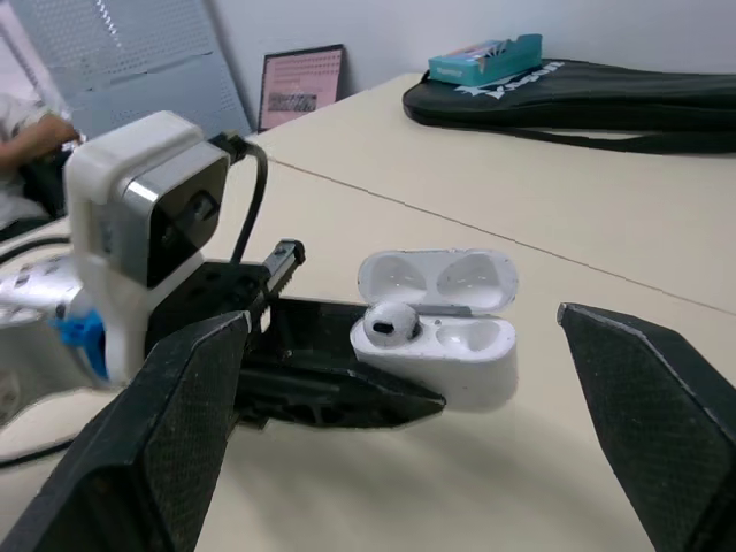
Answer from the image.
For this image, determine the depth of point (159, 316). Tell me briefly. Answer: 16.3 cm from the camera.
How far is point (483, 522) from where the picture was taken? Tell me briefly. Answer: Its depth is about 19.0 cm.
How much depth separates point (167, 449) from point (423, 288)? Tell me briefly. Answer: By about 8.4 cm.
